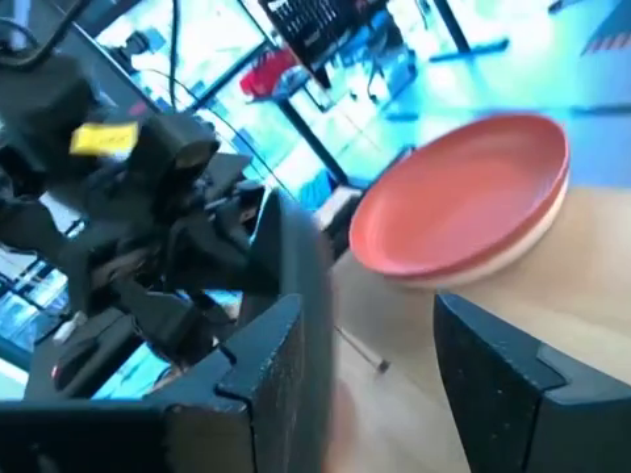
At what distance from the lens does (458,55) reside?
3.260 m

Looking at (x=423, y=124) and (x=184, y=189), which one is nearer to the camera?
(x=184, y=189)

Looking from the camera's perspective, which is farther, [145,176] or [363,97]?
[363,97]

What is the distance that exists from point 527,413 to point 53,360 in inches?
48.92

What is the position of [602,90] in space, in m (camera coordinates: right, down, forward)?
(1.334, -0.681, 1.924)

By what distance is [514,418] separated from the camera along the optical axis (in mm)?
67

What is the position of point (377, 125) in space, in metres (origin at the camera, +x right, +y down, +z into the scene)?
(0.486, -0.858, 3.287)

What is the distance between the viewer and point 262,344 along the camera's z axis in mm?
75

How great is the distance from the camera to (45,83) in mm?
273

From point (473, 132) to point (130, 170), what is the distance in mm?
296

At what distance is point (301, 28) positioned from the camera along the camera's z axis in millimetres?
2432

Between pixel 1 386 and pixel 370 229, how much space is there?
3.513m

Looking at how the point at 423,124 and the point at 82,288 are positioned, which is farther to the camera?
the point at 423,124

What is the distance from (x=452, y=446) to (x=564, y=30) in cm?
289.0

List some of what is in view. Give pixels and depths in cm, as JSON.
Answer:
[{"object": "terracotta plate", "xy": [466, 197], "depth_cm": 37.0}]

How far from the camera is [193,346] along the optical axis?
664 mm

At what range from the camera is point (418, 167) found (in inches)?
16.32

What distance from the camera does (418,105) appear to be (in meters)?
3.066
